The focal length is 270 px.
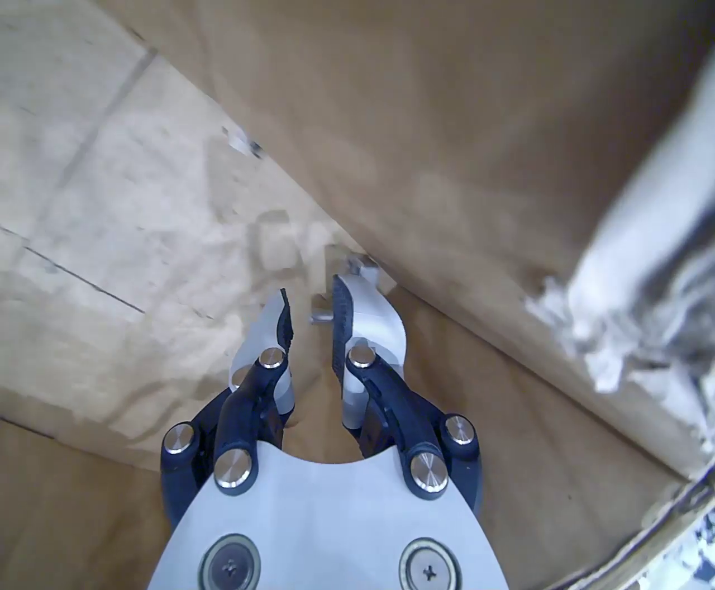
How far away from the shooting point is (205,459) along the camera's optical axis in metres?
0.068

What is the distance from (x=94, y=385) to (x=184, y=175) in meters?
0.134

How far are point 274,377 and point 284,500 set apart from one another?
35 millimetres

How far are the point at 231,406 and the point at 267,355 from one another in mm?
20

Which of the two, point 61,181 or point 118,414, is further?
point 118,414

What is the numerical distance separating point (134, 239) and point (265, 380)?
112mm

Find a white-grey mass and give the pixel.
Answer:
[643, 313]

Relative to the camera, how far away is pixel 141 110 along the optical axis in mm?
117

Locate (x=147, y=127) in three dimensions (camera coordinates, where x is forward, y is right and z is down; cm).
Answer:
(12.0, -9.1, -7.3)

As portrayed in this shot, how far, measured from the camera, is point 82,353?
0.474 ft

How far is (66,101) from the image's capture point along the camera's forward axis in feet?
0.346

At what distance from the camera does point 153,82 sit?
11.4 cm

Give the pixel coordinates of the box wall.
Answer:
(446,138)

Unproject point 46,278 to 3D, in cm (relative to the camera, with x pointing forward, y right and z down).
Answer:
(12.7, -15.0, -0.3)

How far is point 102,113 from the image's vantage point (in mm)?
112

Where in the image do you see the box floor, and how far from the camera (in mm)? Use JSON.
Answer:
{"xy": [100, 224], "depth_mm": 127}

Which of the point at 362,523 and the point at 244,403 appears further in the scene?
the point at 244,403

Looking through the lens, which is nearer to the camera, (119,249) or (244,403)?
(244,403)

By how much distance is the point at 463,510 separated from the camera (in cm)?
5.2

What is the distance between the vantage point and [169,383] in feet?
0.546
